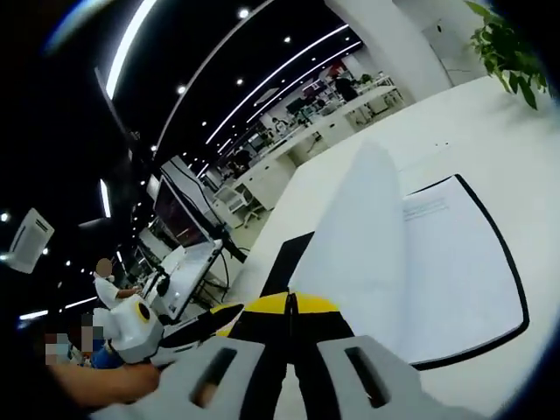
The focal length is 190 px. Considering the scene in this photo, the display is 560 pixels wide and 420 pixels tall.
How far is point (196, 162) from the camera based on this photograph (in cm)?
506.3

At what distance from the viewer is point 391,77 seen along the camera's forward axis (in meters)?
1.880

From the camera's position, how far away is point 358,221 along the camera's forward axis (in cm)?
37.6

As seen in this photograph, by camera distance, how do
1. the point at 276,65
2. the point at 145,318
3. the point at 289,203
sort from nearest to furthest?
the point at 145,318 < the point at 289,203 < the point at 276,65

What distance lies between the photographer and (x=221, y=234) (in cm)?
62.0

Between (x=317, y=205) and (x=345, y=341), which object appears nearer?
(x=345, y=341)

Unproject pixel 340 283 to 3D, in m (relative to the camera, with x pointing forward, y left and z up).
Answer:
(0.279, -0.088, -0.114)

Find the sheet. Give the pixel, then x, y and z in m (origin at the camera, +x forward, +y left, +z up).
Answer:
(368, 228), at (0.334, -0.158, -0.028)

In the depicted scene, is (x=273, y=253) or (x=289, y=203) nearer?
(x=273, y=253)

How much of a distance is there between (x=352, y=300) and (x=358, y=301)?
11 millimetres

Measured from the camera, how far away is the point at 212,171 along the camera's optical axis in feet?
17.570

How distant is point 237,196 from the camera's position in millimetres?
3195

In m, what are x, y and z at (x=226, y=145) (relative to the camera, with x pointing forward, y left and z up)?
(5.416, 1.953, 2.203)

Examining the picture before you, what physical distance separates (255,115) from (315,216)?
5.927 m

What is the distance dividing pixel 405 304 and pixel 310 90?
17.300 ft

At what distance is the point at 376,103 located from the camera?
3.666m

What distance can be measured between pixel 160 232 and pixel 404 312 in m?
6.267

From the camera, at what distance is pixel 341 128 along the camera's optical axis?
2035mm
